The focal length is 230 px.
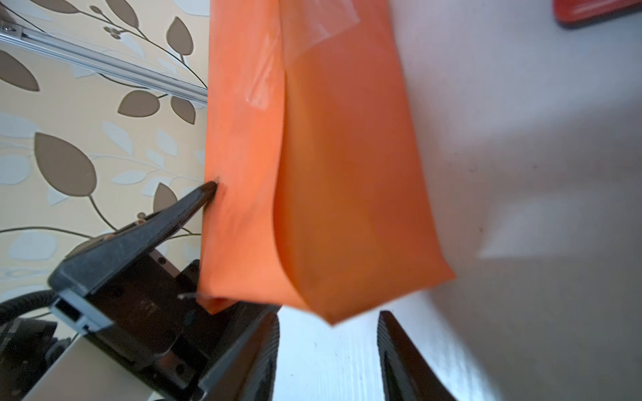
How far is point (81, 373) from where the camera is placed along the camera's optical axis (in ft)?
0.383

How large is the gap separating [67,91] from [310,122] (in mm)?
810

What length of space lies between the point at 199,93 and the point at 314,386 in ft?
2.580

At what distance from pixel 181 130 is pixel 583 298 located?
0.829 meters

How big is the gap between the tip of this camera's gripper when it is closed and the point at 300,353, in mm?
115

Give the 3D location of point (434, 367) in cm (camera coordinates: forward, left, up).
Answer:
(9.9, -4.7, -7.1)

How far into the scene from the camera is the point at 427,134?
0.111m

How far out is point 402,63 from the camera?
0.126 meters

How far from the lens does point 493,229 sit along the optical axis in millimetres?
86

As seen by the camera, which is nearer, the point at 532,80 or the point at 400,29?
the point at 532,80

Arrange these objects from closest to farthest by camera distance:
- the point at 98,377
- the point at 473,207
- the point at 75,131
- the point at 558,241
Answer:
the point at 558,241 → the point at 473,207 → the point at 98,377 → the point at 75,131

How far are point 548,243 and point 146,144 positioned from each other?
0.805 metres

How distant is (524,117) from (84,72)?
2.881 feet

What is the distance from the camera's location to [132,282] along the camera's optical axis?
144 millimetres

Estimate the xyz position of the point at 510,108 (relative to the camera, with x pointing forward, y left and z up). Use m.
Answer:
(0.085, -0.069, 0.031)

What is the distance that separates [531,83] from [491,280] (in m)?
0.069

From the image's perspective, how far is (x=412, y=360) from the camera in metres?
0.066

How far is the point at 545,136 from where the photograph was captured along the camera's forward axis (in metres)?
0.077

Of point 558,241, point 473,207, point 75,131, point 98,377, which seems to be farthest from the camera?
point 75,131

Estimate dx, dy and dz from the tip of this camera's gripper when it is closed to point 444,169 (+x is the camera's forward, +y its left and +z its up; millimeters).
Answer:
(8, -54, 61)

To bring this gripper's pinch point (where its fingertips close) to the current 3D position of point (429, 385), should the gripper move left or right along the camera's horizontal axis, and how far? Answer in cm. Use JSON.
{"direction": "right", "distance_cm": 2.7}

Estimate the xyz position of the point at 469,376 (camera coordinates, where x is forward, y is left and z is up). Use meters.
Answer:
(0.088, -0.055, -0.067)

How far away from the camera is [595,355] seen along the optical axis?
64 millimetres

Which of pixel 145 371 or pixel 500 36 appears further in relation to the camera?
pixel 145 371

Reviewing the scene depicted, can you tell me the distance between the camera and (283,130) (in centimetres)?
6.8

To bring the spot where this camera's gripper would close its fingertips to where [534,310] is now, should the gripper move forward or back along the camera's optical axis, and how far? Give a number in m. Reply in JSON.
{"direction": "back", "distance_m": 0.019}

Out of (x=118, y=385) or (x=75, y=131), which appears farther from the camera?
(x=75, y=131)
